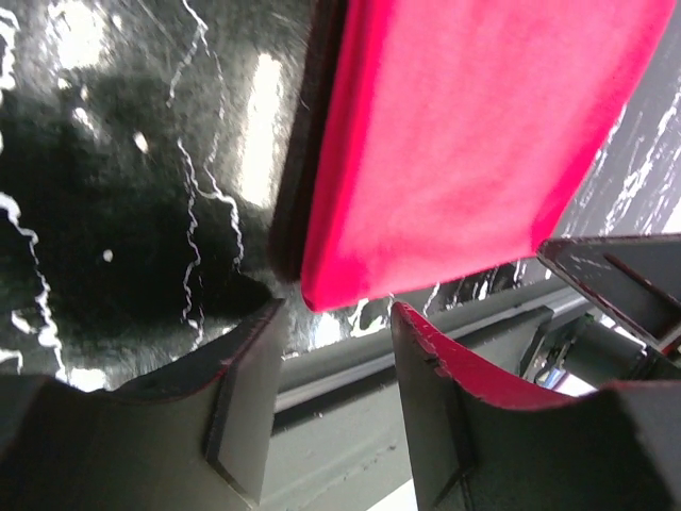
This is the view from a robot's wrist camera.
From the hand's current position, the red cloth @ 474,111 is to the right.
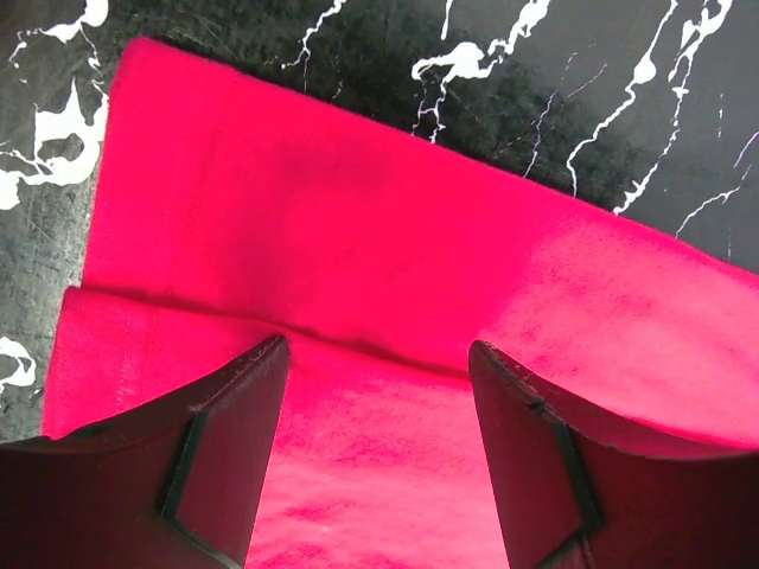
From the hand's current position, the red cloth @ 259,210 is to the left.
